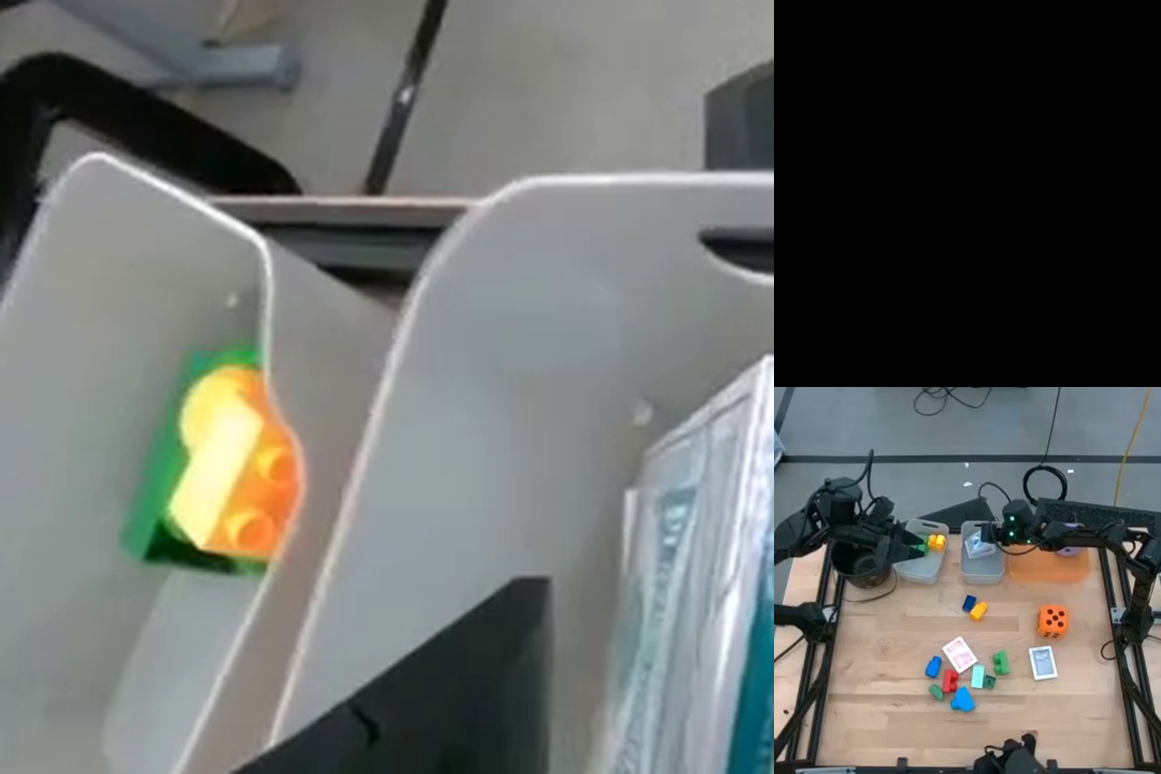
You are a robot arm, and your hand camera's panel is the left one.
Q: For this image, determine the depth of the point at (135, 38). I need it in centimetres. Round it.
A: The point at (135, 38) sits about 236 cm away.
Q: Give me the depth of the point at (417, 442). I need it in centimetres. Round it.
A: Estimated at 17 cm.
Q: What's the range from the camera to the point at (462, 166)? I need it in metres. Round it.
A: Somewhere near 1.71 m.
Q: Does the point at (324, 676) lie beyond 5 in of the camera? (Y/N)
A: Y
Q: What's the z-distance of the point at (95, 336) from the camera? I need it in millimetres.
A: Its depth is about 326 mm.
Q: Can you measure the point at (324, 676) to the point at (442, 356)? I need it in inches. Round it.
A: That's roughly 2 in.
